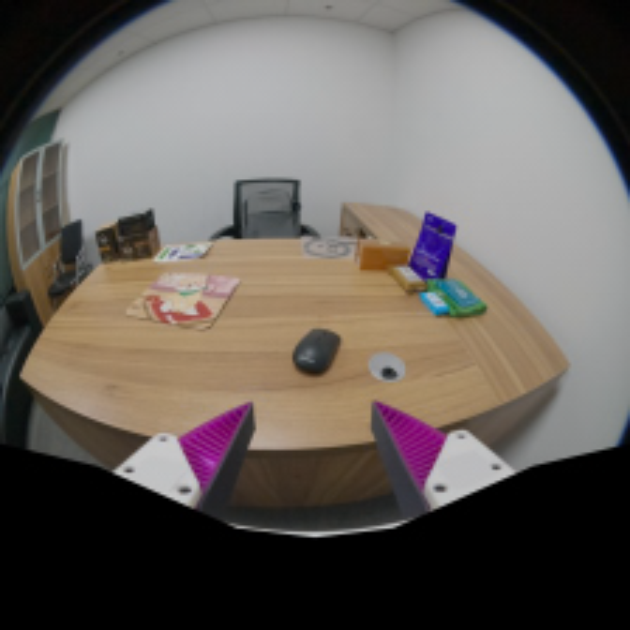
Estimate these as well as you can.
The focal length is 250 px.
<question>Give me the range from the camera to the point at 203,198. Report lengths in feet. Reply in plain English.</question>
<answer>5.5 feet.</answer>
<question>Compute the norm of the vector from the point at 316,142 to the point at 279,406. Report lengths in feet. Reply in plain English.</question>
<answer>approx 6.2 feet</answer>
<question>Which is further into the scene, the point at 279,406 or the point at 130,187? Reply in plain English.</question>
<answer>I'd go with the point at 130,187.</answer>
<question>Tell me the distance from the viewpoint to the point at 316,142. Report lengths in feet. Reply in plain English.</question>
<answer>5.1 feet or so.</answer>
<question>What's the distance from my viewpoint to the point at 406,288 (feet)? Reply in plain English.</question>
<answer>Close to 2.0 feet.</answer>
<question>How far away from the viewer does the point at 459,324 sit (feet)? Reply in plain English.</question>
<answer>1.7 feet.</answer>
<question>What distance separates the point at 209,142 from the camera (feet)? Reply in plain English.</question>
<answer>Somewhere near 4.6 feet.</answer>
